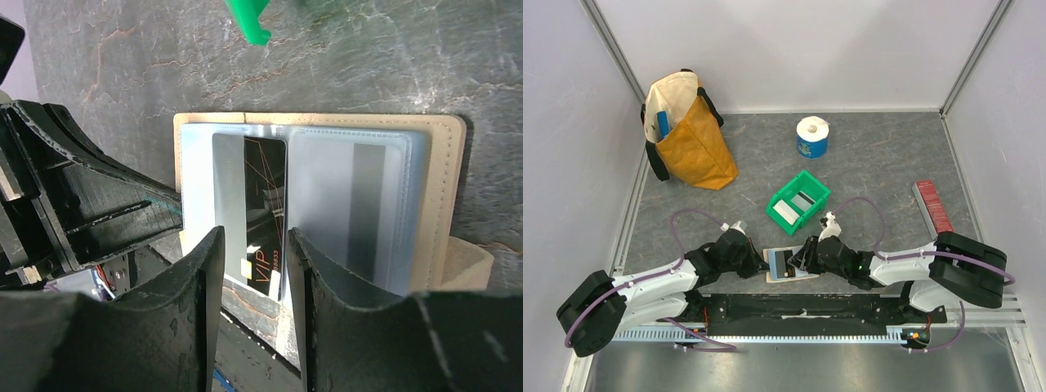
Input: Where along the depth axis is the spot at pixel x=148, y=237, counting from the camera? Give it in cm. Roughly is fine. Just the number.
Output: 20
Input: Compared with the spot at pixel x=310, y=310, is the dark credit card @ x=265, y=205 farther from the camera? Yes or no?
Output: yes
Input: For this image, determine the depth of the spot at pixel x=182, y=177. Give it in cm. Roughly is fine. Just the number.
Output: 20
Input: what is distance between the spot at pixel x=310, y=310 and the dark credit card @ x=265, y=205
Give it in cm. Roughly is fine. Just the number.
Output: 8
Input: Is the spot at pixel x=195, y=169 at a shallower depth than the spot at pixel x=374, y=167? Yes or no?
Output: no
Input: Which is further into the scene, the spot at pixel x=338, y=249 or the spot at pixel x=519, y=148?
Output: spot at pixel x=338, y=249
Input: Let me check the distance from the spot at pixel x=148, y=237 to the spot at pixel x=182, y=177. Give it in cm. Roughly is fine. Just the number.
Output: 4
